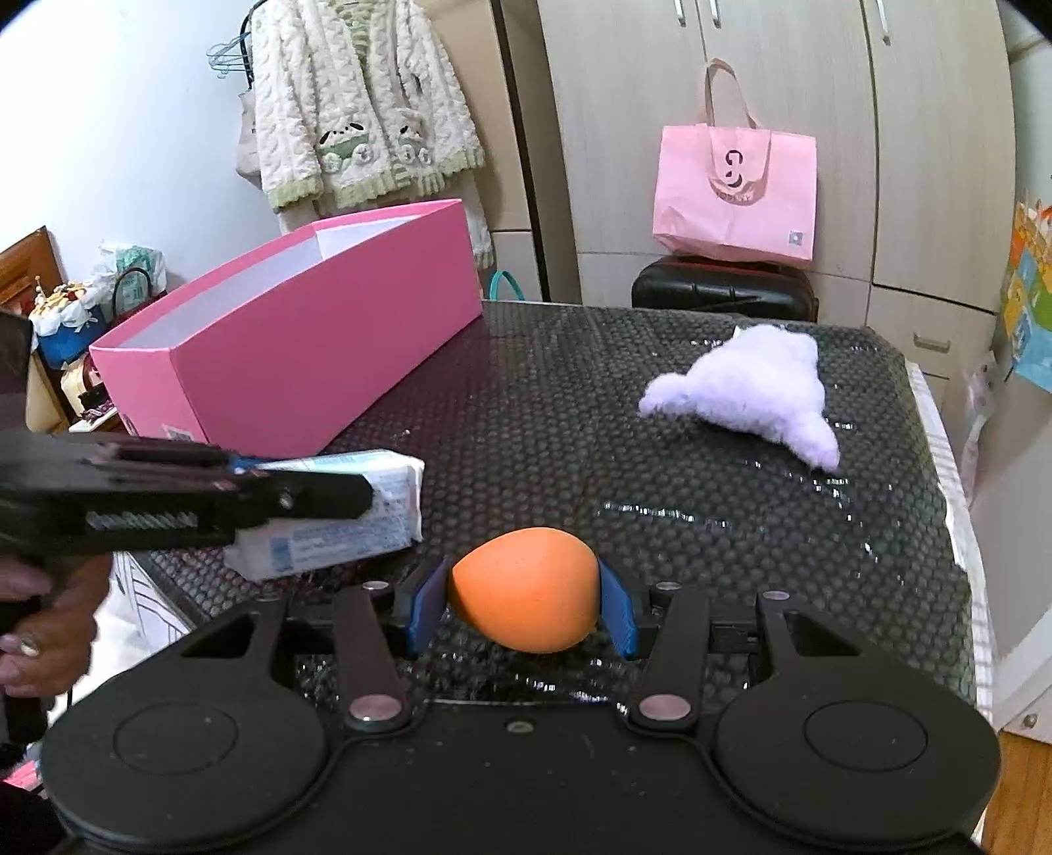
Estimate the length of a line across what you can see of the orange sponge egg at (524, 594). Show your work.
Physical size ≈ 3.3 cm
Edge pixels: (524, 529), (524, 652)
Size in pixels = 652 − 529 = 123 px
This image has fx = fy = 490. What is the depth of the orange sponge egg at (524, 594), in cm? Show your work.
Depth = focal length × physical size / size in pixels = 490 × 3.3 / 123 = 13.1 cm
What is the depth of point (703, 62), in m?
0.68
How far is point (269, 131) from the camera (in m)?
0.76
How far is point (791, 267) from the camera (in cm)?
79.3
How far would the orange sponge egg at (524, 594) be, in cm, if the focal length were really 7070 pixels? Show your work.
Depth = focal length × physical size / size in pixels = 7070 × 3.3 / 123 = 189.7 cm
